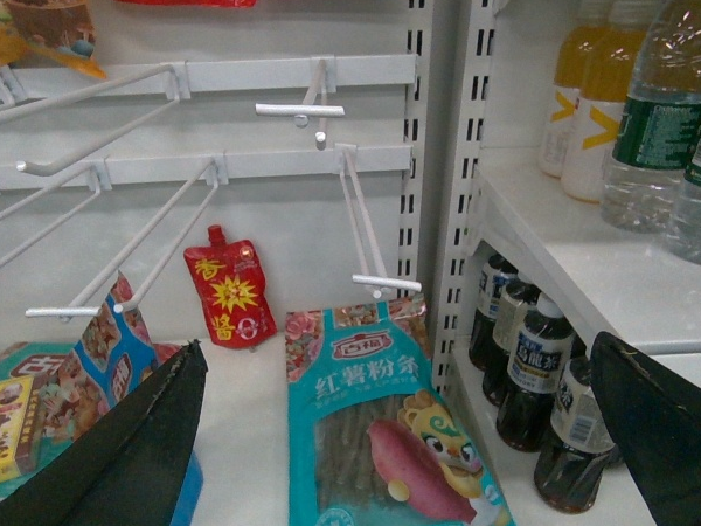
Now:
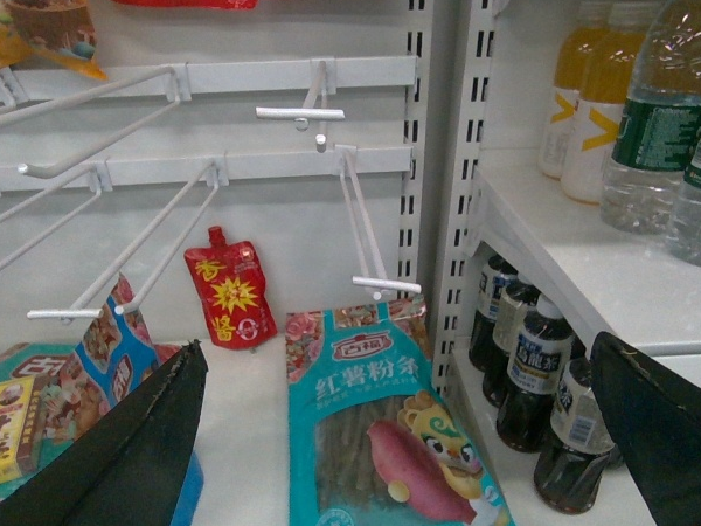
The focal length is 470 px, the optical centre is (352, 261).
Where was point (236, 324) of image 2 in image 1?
[236, 323]
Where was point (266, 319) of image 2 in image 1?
[266, 318]
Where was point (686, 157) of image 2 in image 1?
[687, 155]
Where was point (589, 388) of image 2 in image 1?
[589, 387]
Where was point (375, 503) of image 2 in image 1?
[375, 502]
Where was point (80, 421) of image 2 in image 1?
[79, 420]
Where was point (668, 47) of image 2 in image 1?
[669, 45]
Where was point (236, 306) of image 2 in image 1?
[236, 305]
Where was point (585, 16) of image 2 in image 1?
[586, 15]
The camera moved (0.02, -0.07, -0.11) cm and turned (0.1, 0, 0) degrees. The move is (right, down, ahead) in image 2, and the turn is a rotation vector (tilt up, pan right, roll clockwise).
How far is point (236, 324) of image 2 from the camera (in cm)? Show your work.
In image 1: (236, 323)
Lens distortion: small
Corrected for the turn = (236, 323) rotated by (-0.1, 0, 0) degrees = (236, 324)
Shift in x = 236 - 236 = 0 px, too small to triangulate
Depth ≈ 63.6 cm
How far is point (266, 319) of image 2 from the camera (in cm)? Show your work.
In image 1: (266, 318)
Lens distortion: small
Corrected for the turn = (266, 318) rotated by (-0.1, 0, 0) degrees = (266, 319)
Shift in x = 266 - 266 = 0 px, too small to triangulate
Depth ≈ 65.1 cm
